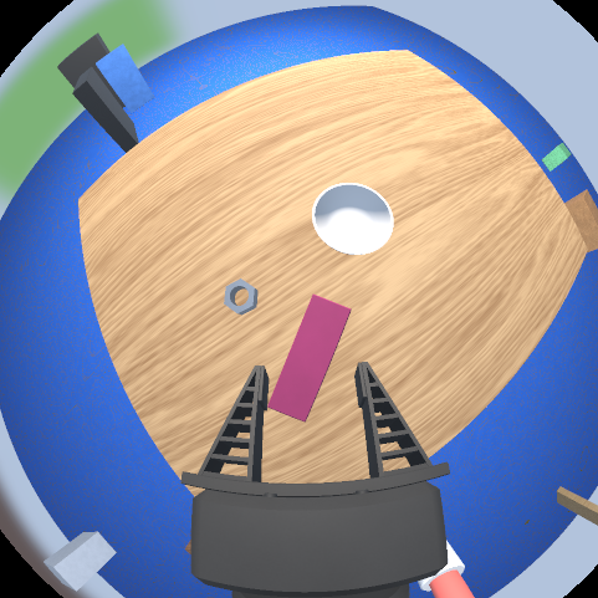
Now determine: the nut at <233, 292> or the block at <308, 358>, which is farther from the camera?
Answer:
the nut
How far back from the lens is the bowl at <352, 218>? [metres]
Answer:
0.265 m
Nearer to camera: pixel <78, 245>, or pixel <466, 233>?
Answer:
pixel <466, 233>
